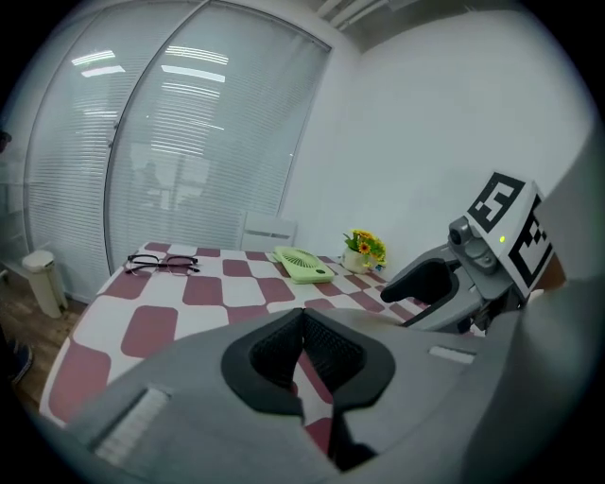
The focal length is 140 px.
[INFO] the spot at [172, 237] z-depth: 64 centimeters.
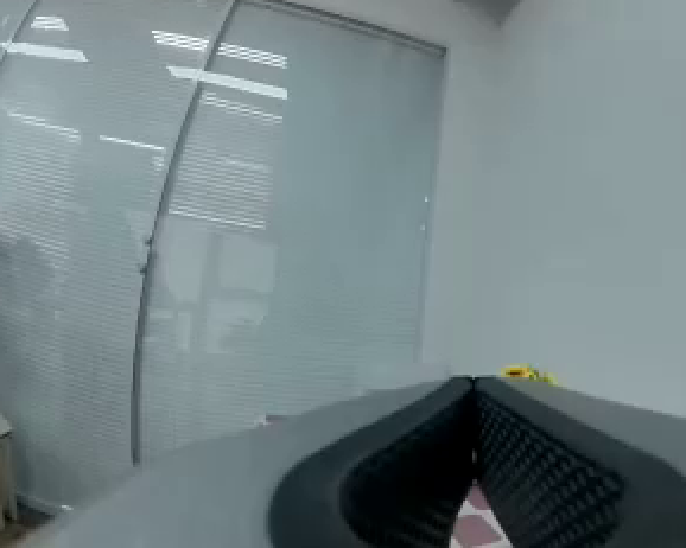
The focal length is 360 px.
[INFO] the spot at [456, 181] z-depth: 151 centimeters.
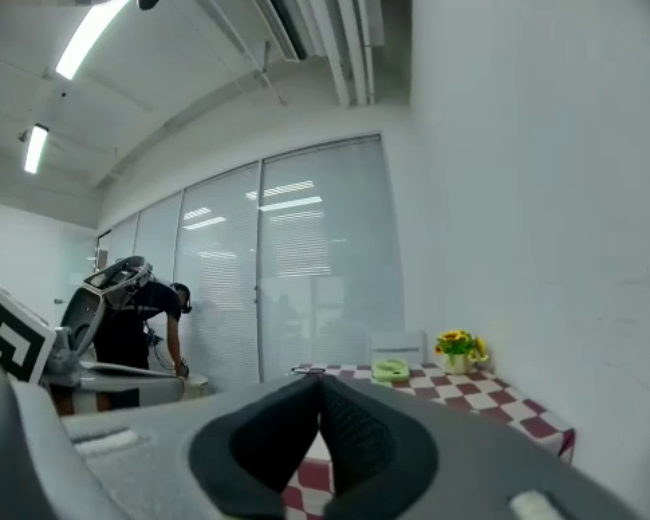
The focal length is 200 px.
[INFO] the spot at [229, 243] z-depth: 173 centimeters.
